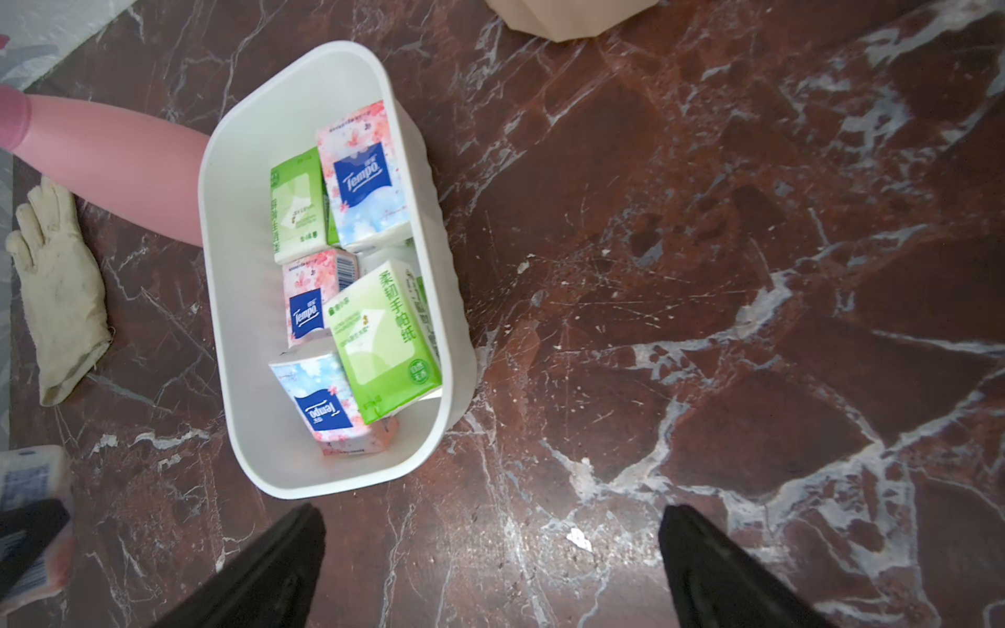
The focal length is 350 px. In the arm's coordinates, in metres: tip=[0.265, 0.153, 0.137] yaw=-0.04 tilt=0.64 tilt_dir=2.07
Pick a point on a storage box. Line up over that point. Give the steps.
Storage box: pixel (218, 273)
Spot straight below the gripper: (568, 419)
Offset right in the image ≈ -0.228 m
Offset up in the image ≈ 0.087 m
Image right, in the arm's axes = (cos(yaw), sin(yaw)) = (cos(-0.04), sin(-0.04)) = (0.999, -0.040)
Image up, in the arm's axes = (-sin(yaw), cos(yaw)) = (0.040, 0.999)
Move = offset right · image right + offset up · image up = -0.228 · (0.999, -0.040) + 0.087 · (0.040, 0.999) = (-0.224, 0.096) m
Target = tip + move = (0.265, 0.153) + (-0.224, 0.096) = (0.041, 0.249) m
Length of the move = √((-0.224)² + 0.096²) = 0.244 m
Lined up already (within 0.02 m)? 0.244 ≥ 0.02, so no
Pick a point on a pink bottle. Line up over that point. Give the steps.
Pink bottle: pixel (119, 168)
Spot straight below the gripper: (568, 419)
Offset right in the image ≈ -0.272 m
Offset up in the image ≈ 0.147 m
Image right, in the arm's axes = (cos(yaw), sin(yaw)) = (cos(-0.04), sin(-0.04)) = (0.999, -0.040)
Image up, in the arm's axes = (-sin(yaw), cos(yaw)) = (0.040, 0.999)
Move = offset right · image right + offset up · image up = -0.272 · (0.999, -0.040) + 0.147 · (0.040, 0.999) = (-0.266, 0.158) m
Target = tip + move = (0.265, 0.153) + (-0.266, 0.158) = (-0.001, 0.311) m
Length of the move = √((-0.266)² + 0.158²) = 0.309 m
Lined up already (within 0.02 m)? 0.309 ≥ 0.02, so no
